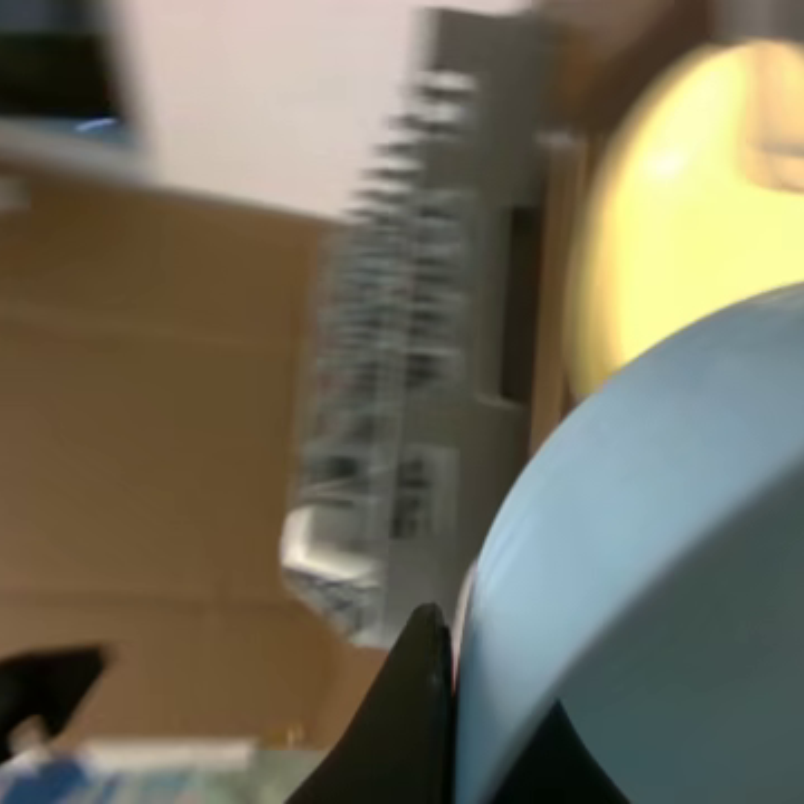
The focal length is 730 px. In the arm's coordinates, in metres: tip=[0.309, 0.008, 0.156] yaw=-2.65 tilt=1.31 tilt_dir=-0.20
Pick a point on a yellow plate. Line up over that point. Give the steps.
Yellow plate: pixel (720, 222)
Where the gripper would land: (639, 657)
Error right in the image ≈ -0.145 m (as if seen from straight overhead; perspective puts the point's pixel right of the landing spot)
Error up in the image ≈ 0.164 m
Image right, in the arm's axes = (cos(yaw), sin(yaw)) = (cos(-2.65), sin(-2.65)) = (-0.882, -0.472)
Image up, in the arm's axes = (-sin(yaw), cos(yaw)) = (0.472, -0.882)
Move = error right × image right + error up × image up = -0.145 × (-0.882, -0.472) + 0.164 × (0.472, -0.882) = (0.205, -0.076) m
New position = tip + move = (0.309, 0.008) + (0.205, -0.076) = (0.514, -0.068) m
Length of the move = √(0.205² + (-0.076)²) = 0.219 m
Lined up to begin with (within 0.02 m)? 0.219 ≥ 0.02, so no
